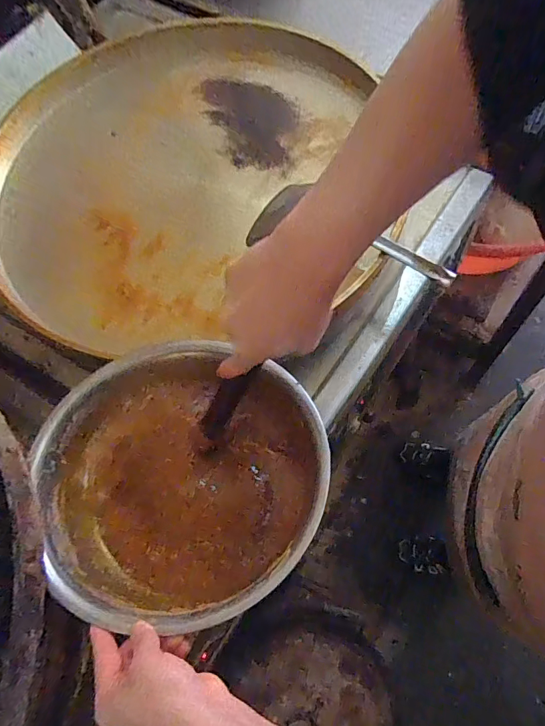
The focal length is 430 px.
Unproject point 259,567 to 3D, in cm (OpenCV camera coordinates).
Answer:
(-1.2, 20.7, 40.2)

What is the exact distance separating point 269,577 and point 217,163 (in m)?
0.545

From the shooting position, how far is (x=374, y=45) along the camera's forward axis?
3.051ft

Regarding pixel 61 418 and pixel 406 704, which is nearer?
pixel 61 418

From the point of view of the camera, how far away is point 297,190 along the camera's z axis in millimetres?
598

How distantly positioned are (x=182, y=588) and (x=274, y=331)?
0.921ft

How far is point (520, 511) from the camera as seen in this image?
0.233m

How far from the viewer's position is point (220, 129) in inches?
26.45

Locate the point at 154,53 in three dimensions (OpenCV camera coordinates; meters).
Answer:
(-0.167, -0.448, 0.749)

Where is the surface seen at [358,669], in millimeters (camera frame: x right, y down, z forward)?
(121, 441, 536)

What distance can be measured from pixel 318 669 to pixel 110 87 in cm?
88.9

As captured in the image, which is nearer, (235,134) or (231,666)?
(231,666)

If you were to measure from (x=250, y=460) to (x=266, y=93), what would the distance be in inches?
21.13

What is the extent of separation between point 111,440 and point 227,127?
0.468 meters

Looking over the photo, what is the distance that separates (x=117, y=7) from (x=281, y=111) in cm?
47.3

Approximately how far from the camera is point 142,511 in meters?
0.446

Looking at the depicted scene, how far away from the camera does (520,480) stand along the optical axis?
0.243 m

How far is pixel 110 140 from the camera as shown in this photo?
2.292 feet

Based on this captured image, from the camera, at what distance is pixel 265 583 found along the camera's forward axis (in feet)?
1.097

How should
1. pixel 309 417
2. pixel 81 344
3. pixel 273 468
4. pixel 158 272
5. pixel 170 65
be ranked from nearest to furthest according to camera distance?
pixel 309 417 < pixel 273 468 < pixel 81 344 < pixel 158 272 < pixel 170 65

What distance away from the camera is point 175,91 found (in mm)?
732

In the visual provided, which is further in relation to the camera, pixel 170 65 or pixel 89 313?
pixel 170 65

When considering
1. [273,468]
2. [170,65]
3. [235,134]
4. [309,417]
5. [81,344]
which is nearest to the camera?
[309,417]
